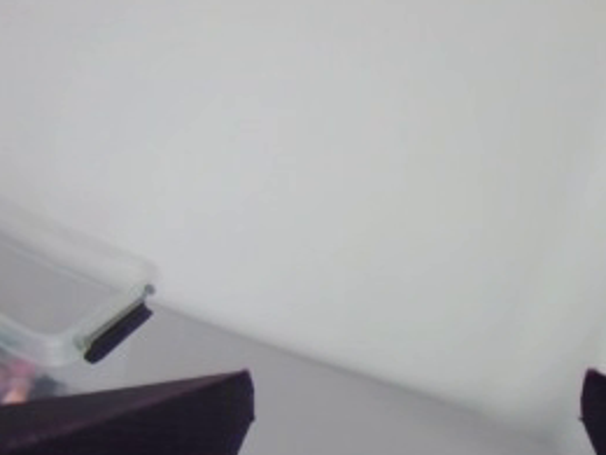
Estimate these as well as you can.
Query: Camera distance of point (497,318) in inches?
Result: 28.7in.
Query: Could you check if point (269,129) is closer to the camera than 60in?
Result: Yes.
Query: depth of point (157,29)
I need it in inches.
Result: 28.3in.
